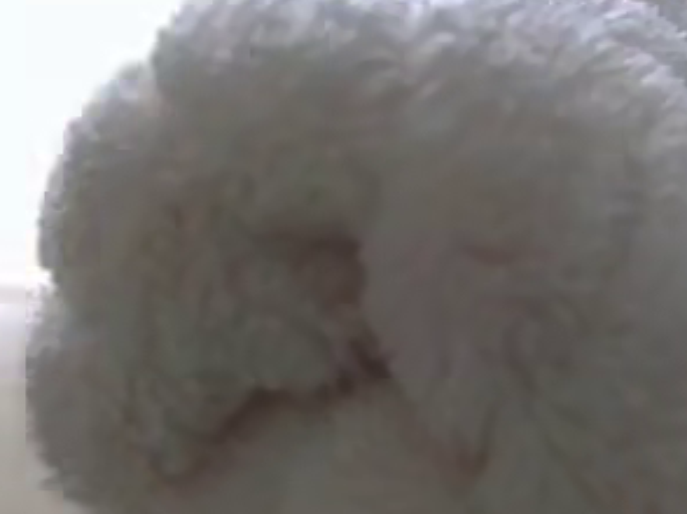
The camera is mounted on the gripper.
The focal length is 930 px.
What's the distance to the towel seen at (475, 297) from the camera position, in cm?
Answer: 5.3 centimetres
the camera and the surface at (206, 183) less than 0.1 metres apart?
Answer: yes
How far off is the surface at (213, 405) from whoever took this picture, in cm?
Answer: 6.2 centimetres
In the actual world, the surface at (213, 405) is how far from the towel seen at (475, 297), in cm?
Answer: 2.0 centimetres
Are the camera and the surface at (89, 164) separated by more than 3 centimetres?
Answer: yes
